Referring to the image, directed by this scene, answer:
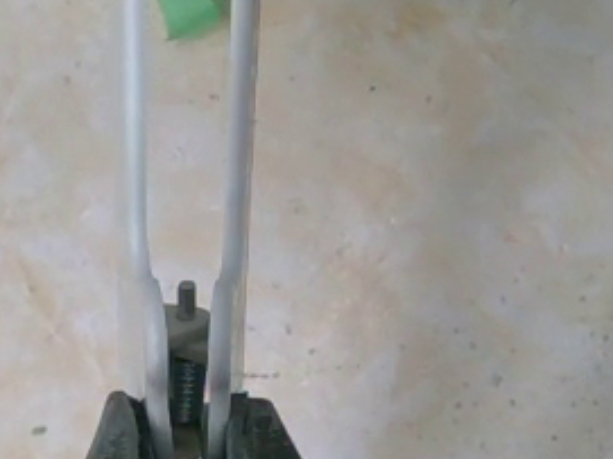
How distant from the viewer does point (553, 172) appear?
0.907 feet

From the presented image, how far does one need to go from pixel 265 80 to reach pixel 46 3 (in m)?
0.080

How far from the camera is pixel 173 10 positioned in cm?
30.0

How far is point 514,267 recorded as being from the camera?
0.278m

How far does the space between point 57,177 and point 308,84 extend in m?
0.087

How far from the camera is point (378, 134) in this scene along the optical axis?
0.947 feet

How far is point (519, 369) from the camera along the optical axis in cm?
27.6

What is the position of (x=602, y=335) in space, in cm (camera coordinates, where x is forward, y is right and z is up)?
(27.1, 8.0, -2.9)

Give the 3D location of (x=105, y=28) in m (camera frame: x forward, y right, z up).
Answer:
(0.311, -0.065, 0.064)

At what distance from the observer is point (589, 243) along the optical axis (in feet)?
0.896

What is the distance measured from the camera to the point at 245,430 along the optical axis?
0.406 feet

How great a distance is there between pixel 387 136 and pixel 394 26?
0.032 metres

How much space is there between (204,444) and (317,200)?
0.543 ft

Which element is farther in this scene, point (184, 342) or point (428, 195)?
point (428, 195)

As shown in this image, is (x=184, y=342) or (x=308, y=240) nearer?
(x=184, y=342)

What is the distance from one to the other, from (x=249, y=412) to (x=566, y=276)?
0.536 ft

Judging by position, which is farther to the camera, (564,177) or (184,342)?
(564,177)

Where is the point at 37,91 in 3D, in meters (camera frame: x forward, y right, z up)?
(0.316, -0.088, 0.045)

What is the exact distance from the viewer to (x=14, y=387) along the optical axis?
1.031ft

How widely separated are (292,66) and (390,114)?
0.108 feet

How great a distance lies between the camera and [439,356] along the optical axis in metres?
0.282
